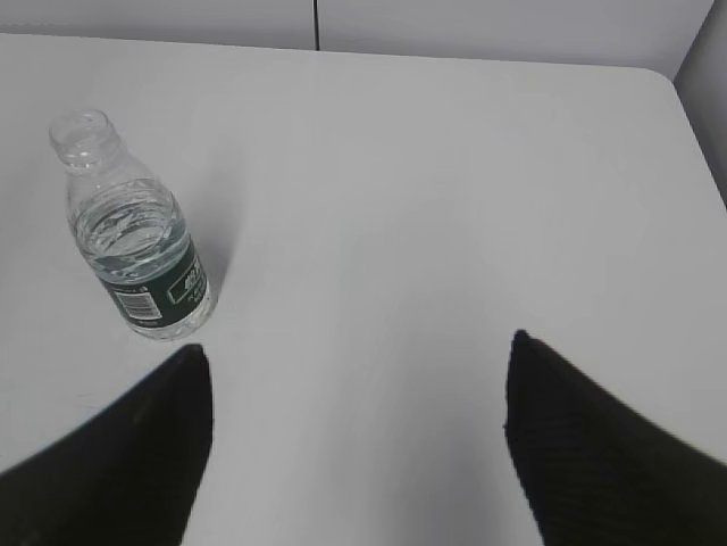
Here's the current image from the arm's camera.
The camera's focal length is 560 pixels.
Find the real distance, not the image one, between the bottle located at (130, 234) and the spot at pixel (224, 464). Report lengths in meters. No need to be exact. 0.15 m
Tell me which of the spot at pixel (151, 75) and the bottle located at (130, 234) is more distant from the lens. the spot at pixel (151, 75)
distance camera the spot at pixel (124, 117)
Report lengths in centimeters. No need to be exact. 54 cm
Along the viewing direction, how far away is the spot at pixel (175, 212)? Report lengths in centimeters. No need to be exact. 33 cm
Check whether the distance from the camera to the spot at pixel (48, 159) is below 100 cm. yes
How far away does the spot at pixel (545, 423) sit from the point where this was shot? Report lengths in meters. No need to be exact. 0.10 m
